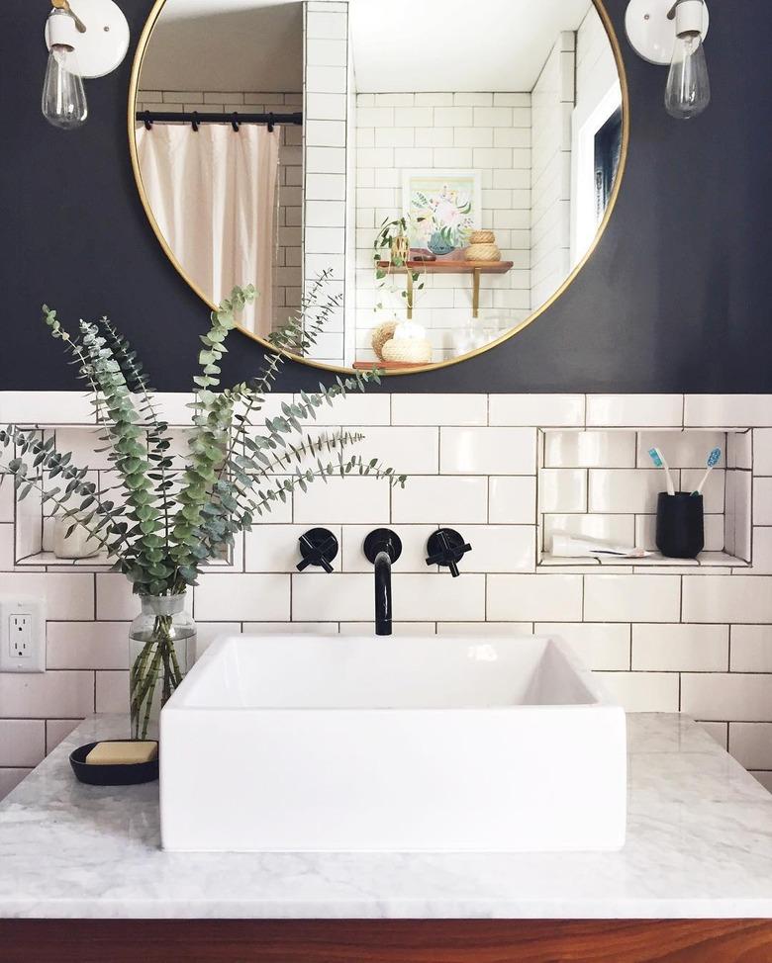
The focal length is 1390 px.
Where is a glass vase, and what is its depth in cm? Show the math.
Position in the image: (158, 657)
Endpoints: (141, 738), (171, 595)
Apparent size = √((171 − 141)² + (738 − 595)²) = 146 px
Physical size ≈ 20.0 cm
Distance = focal length × physical size ÷ apparent size = 1390 × 20.0 ÷ 146 = 190.4 cm
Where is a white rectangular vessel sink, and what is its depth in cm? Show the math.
Position in the image: (390, 748)
Endpoints: (164, 744), (624, 748)
Apparent size = √((624 − 164)² + (748 − 744)²) = 460 px
Physical size ≈ 54.8 cm
Distance = focal length × physical size ÷ apparent size = 1390 × 54.8 ÷ 460 = 165.6 cm
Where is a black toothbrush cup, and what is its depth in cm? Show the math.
Position in the image: (680, 525)
Endpoints: (678, 491), (681, 558)
Apparent size = √((681 − 678)² + (558 − 491)²) = 67 px
Physical size ≈ 10.2 cm
Distance = focal length × physical size ÷ apparent size = 1390 × 10.2 ÷ 67 = 211.6 cm
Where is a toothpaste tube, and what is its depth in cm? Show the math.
Position in the image: (592, 548)
Endpoints: (552, 543), (650, 554)
Apparent size = √((650 − 552)² + (554 − 543)²) = 99 px
Physical size ≈ 15.4 cm
Distance = focal length × physical size ÷ apparent size = 1390 × 15.4 ÷ 99 = 216.2 cm
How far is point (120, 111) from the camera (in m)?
2.116
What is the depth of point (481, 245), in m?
2.086
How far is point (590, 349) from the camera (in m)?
2.126
